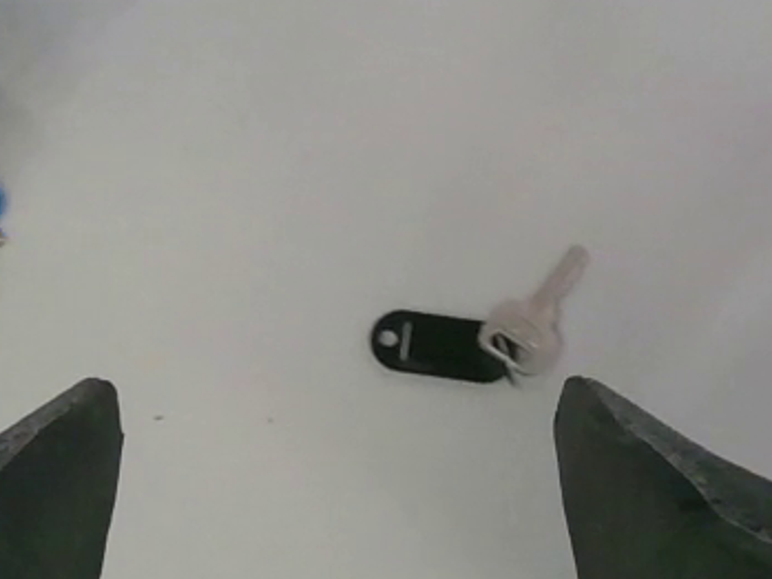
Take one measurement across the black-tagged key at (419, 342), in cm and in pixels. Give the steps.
Actual span ≈ 3.8 cm
Edge pixels: (373, 336), (484, 352)
Apparent span = sqrt((484 - 373)^2 + (352 - 336)^2) = 112 px
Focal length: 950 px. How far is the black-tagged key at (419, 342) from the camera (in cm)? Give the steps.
Depth = focal length * actual span / apparent span = 950 * 3.8 / 112 = 32.2 cm
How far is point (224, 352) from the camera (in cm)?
32.1
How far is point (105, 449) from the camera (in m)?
0.138
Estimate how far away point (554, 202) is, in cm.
34.1
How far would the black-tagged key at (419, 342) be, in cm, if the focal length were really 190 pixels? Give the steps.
Depth = focal length * actual span / apparent span = 190 * 3.8 / 112 = 6.4 cm
